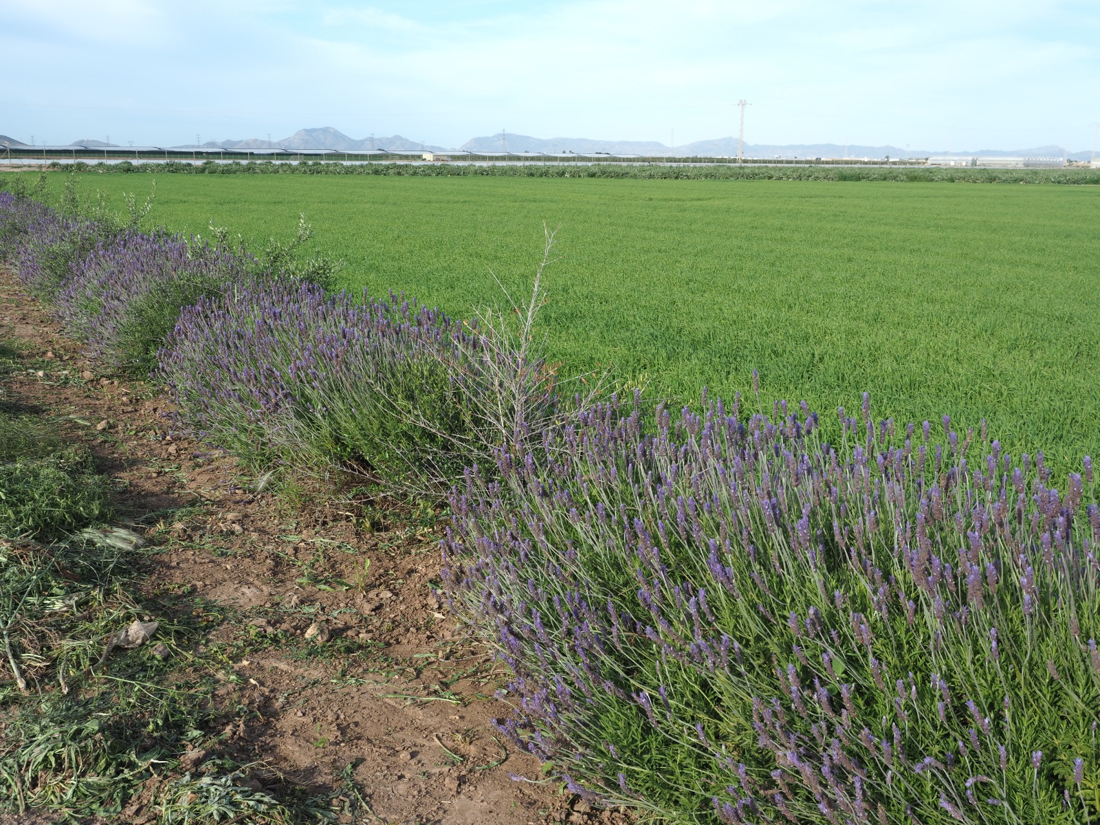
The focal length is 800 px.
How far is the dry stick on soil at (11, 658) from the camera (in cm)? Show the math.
Edges: (4, 630), (25, 692)
Actual span ≈ 23.1 cm
Span in the image = √((25 − 4)² + (692 − 630)²) = 65 px
Depth = focal length × actual span ÷ span in the image = 800 × 23.1 ÷ 65 = 284.3 cm
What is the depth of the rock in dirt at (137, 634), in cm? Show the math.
Edges: (118, 646), (156, 621)
Actual span ≈ 17.4 cm
Span in the image = √((156 − 118)² + (646 − 621)²) = 45 px
Depth = focal length × actual span ÷ span in the image = 800 × 17.4 ÷ 45 = 309.3 cm
